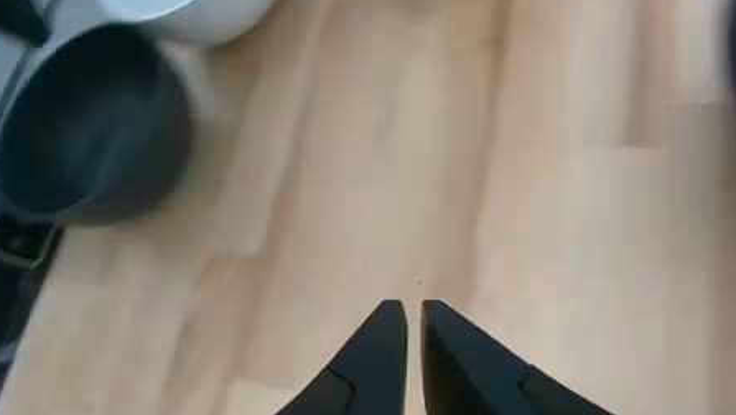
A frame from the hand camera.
1. In this picture, how far from the camera is the spot at pixel [45, 32]?
1. 5.8cm 2. 12.0cm 3. 25.0cm
3.
2. Please verify whether the lens is less than 20cm from the spot at pixel [409, 261].
1. Yes 2. No
2.
3. Which one is deeper in the image, the spot at pixel [140, 348] or the spot at pixel [708, 218]?
1. the spot at pixel [708, 218] 2. the spot at pixel [140, 348]
2.
4. what is distance of the spot at pixel [354, 356] to the camera
1. 7.8cm 2. 16.9cm 3. 3.6cm 4. 1.7cm
1.
5. Please determine how far apart the spot at pixel [440, 48] and the spot at pixel [354, 356] are.
1. 20.2cm 2. 31.0cm 3. 13.2cm
2.
